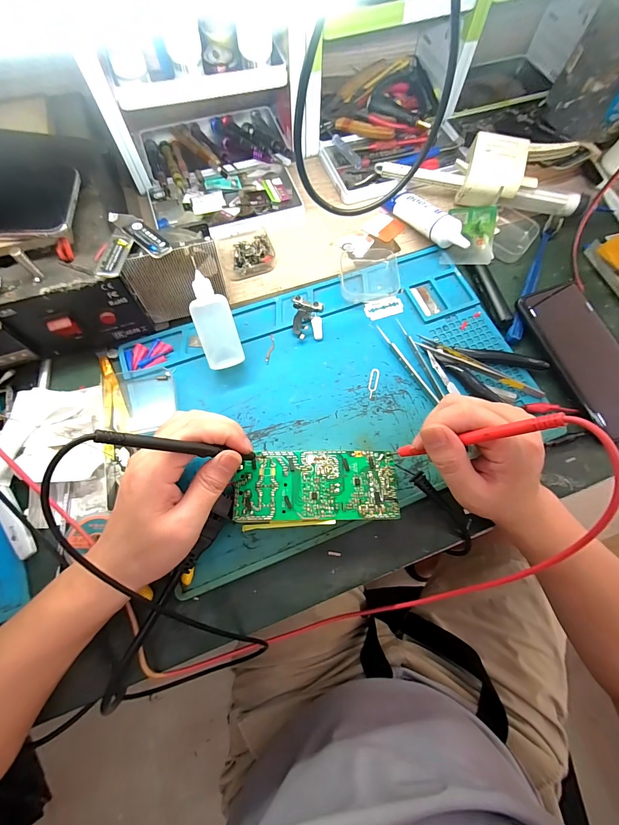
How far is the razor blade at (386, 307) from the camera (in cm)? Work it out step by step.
Endpoints: (364, 313), (402, 303)
Real span ≈ 4.3 cm
Span in the image = √((402 - 364)² + (313 - 303)²) = 39 px
Focal length ≈ 330 px
Distance = focal length · real span / span in the image = 330 · 4.3 / 39 = 36.4 cm
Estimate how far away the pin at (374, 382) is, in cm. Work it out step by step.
Endpoints: (376, 368), (370, 399)
Real span ≈ 3.2 cm
Span in the image = √((376 - 370)² + (399 - 368)²) = 32 px
Distance = focal length · real span / span in the image = 330 · 3.2 / 32 = 33.0 cm
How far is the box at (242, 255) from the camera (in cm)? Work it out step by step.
Endpoints: (221, 262), (273, 249)
Real span ≈ 6.3 cm
Span in the image = √((273 - 221)² + (262 - 249)²) = 54 px
Distance = focal length · real span / span in the image = 330 · 6.3 / 54 = 38.5 cm
